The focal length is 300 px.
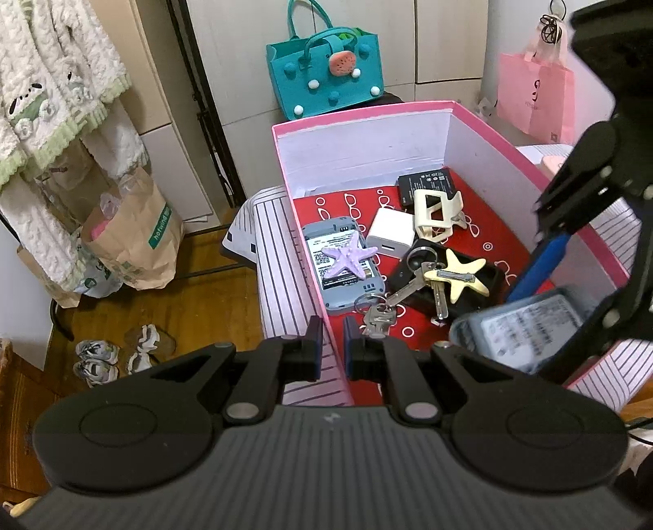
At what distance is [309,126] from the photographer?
28.6 cm

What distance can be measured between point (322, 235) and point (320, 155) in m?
0.086

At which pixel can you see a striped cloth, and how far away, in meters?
(273,252), 0.322 meters

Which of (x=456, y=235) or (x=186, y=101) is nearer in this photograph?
(x=456, y=235)

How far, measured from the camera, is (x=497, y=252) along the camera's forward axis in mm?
259

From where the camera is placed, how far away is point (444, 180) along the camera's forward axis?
1.077 feet

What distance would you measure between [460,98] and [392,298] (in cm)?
119.9

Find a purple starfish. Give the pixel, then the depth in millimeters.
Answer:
(347, 257), 271 millimeters

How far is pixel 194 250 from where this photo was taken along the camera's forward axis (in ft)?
4.124

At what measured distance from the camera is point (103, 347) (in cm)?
90.6

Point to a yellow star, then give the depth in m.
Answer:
(461, 277), 0.225 m

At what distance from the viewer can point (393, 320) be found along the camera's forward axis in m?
0.244

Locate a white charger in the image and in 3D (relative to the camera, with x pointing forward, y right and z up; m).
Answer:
[389, 238], at (0.280, 0.055, 0.013)

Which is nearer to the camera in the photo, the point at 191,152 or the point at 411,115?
the point at 411,115

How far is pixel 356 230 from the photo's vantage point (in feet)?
0.982

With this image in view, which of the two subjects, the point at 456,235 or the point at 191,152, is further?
the point at 191,152

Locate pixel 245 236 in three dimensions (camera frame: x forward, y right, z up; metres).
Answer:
(0.454, -0.130, 0.024)

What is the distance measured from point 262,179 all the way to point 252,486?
1.121 metres

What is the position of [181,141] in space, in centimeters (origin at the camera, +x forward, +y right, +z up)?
(97.5, -54.9, 40.8)

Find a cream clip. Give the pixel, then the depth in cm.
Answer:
(437, 214), 28.9 cm

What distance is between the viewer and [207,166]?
117.9cm

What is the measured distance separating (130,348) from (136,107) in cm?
86.8

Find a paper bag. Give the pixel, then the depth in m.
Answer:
(131,237), 0.791 m
